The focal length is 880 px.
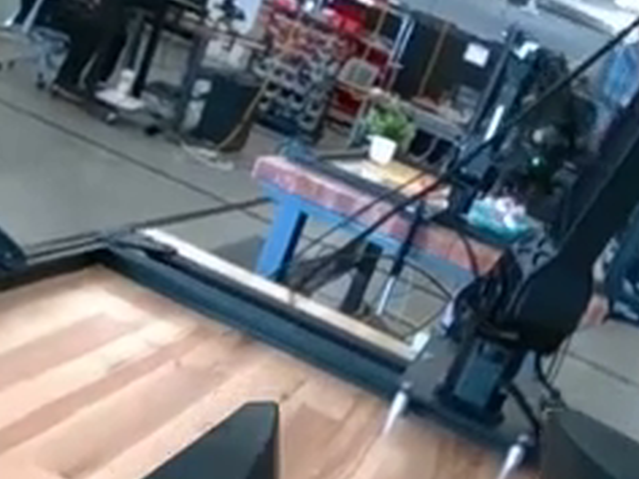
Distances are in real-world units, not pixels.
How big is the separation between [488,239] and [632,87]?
1145 millimetres

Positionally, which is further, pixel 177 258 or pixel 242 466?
pixel 177 258

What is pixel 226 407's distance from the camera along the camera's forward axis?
64.3 cm

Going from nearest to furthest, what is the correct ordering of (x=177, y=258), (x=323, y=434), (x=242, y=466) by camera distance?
(x=242, y=466)
(x=323, y=434)
(x=177, y=258)

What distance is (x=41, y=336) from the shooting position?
25.67 inches

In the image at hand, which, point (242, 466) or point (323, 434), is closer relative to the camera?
point (242, 466)

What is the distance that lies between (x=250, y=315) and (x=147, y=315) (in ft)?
0.332

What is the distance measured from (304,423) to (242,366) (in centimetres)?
9.0

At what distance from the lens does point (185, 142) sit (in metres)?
5.114

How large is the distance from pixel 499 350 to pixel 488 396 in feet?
0.136

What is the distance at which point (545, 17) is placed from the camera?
484.2 centimetres

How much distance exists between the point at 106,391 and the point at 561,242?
36.5cm

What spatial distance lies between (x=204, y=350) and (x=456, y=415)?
22.3 centimetres

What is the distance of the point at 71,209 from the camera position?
3877 millimetres

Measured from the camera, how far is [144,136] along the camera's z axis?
5251 mm

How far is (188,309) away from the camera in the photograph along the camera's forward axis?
0.815m

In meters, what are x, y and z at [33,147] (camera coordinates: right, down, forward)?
(-1.472, -0.469, 4.619)

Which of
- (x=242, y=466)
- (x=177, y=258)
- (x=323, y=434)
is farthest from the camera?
(x=177, y=258)

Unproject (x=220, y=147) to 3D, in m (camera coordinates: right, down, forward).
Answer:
(-0.560, -0.517, 5.077)

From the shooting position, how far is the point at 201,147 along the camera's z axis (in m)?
5.107

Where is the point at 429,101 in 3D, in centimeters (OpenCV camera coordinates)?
(59.8, -74.3, 481.1)

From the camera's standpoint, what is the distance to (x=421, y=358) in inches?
32.01
